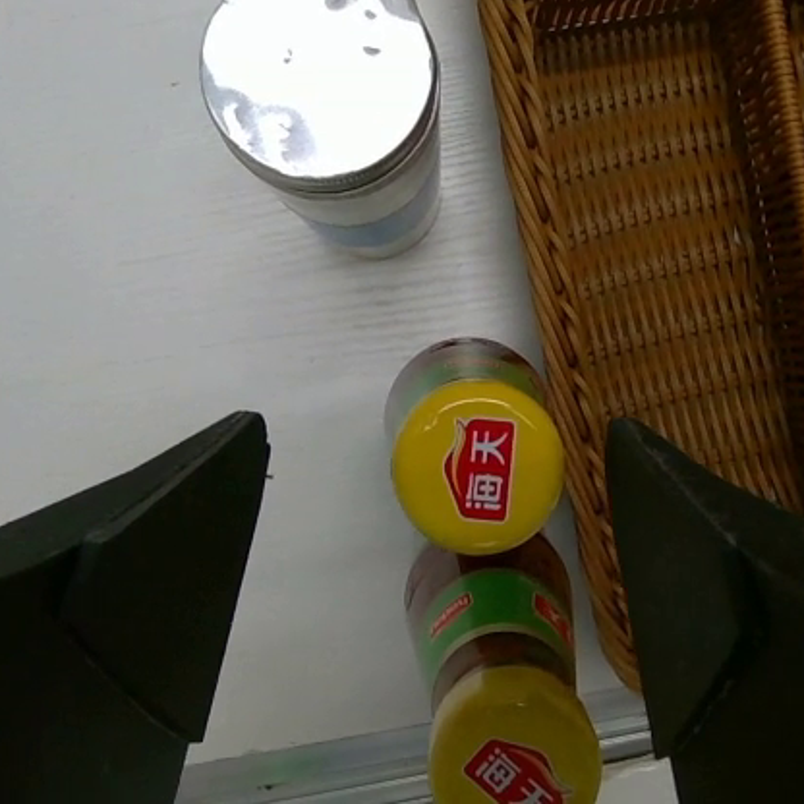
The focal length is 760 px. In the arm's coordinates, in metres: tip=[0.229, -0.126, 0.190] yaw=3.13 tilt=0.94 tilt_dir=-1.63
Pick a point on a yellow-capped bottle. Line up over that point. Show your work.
Yellow-capped bottle: at (476, 472)
Where the gripper would land: (431, 430)
Error right in the image ≈ 0.009 m
Error up in the image ≈ -0.009 m
Image right, in the arm's axes = (cos(yaw), sin(yaw)) = (cos(3.13), sin(3.13)) = (-1.000, 0.012)
Image up, in the arm's axes = (-sin(yaw), cos(yaw)) = (-0.012, -1.000)
Move = error right · image right + error up · image up = 0.009 · (-1.000, 0.012) + (-0.009) · (-0.012, -1.000) = (-0.009, 0.009) m
Goal = tip + move = (0.229, -0.126) + (-0.009, 0.009) = (0.220, -0.117) m
Distance to move = √((-0.009)² + 0.009²) = 0.013 m
Lined up before the move (within 0.02 m)? 0.013 < 0.02, so yes
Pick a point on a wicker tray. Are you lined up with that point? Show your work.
Wicker tray: at (522, 167)
Where the gripper would land: (431, 430)
Error right in the image ≈ 0.033 m
Error up in the image ≈ 0.086 m
Image right, in the arm's axes = (cos(yaw), sin(yaw)) = (cos(3.13), sin(3.13)) = (-1.000, 0.012)
Image up, in the arm's axes = (-sin(yaw), cos(yaw)) = (-0.012, -1.000)
Move = error right · image right + error up · image up = 0.033 · (-1.000, 0.012) + 0.086 · (-0.012, -1.000) = (-0.034, -0.086) m
Goal = tip + move = (0.229, -0.126) + (-0.034, -0.086) = (0.195, -0.212) m
Distance to move = √((-0.034)² + (-0.086)²) = 0.092 m
Lined up (within 0.02 m)? 0.092 ≥ 0.02, so no
